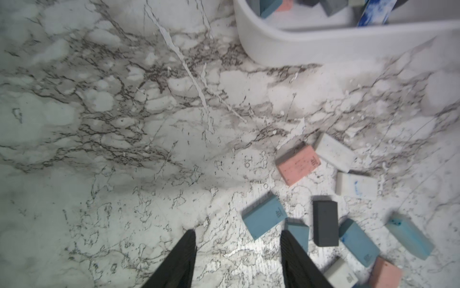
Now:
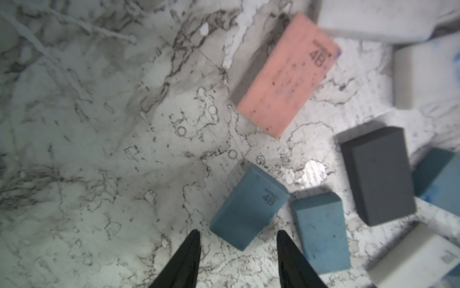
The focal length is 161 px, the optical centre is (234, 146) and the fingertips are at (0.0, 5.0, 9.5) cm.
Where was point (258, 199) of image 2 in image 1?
[273, 211]
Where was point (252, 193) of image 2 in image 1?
[270, 207]
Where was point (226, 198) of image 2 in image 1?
[254, 207]
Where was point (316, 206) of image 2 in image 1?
[297, 226]
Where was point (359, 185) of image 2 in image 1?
[317, 223]
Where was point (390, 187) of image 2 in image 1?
[329, 228]
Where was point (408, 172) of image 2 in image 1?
[337, 223]
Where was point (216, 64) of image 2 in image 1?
[274, 145]
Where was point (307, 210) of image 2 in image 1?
[293, 227]
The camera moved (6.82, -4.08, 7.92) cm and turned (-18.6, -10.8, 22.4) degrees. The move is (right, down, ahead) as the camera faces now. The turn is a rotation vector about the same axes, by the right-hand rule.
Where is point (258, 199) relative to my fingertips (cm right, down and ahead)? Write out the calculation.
Match in image 1: (273, 211)
Lens distortion: small
Corrected for the turn = (273, 211) rotated by (18.6, 10.8, -22.4) degrees = (316, 134)
Shift in y = 134 - 199 = -65 px
Pixels from centre = 134 - 146 = -12 px
Depth = (focal length * move down - pixels from centre * move ahead) / shift = (161 * (-4.08) - (-12) * 7.92) / (-65) = (-656.88 - (-95.04)) / (-65) = -561.84 / (-65) = 8.6 cm
Right of the camera ≈ 1.3 cm
Down from the camera ≈ 2.6 cm
Offset = (right, down, depth) - fingertips = (1.3, 2.6, 8.6) - (0.0, 5.0, 9.5) = (1.3, -2.4, -0.9) cm
If I closed now, would that point be between the fingertips? no
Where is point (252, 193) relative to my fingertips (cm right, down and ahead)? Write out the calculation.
Match in image 1: (270, 207)
Lens distortion: small
Corrected for the turn = (270, 207) rotated by (18.6, 10.8, -22.4) degrees = (312, 131)
Shift in y = 131 - 193 = -62 px
Pixels from centre = 131 - 146 = -15 px
Depth = (focal length * move down - pixels from centre * move ahead) / shift = (161 * (-4.08) - (-15) * 7.92) / (-62) = (-656.88 - (-118.8)) / (-62) = -538.08 / (-62) = 8.7 cm
Right of the camera ≈ 0.9 cm
Down from the camera ≈ 2.3 cm
Offset = (right, down, depth) - fingertips = (0.9, 2.3, 8.7) - (0.0, 5.0, 9.5) = (0.9, -2.7, -0.8) cm
If I closed now, would that point be between the fingertips? no
